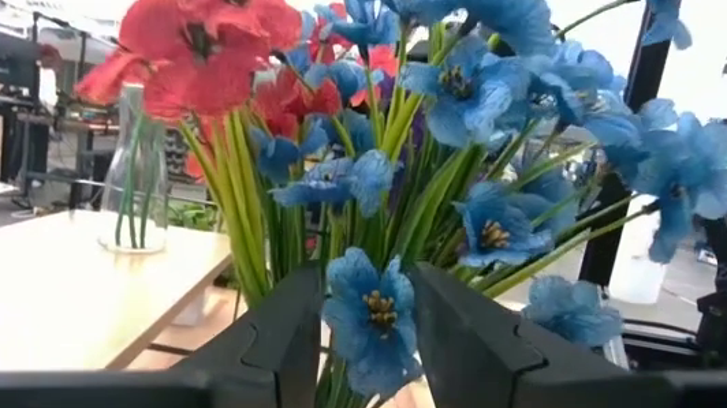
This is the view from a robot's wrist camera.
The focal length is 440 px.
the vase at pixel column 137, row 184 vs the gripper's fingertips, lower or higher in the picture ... higher
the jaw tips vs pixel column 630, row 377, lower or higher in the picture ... higher
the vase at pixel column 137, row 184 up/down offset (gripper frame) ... 0.06 m down
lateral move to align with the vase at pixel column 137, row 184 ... 0.18 m to the left
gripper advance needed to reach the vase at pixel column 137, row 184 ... 0.27 m
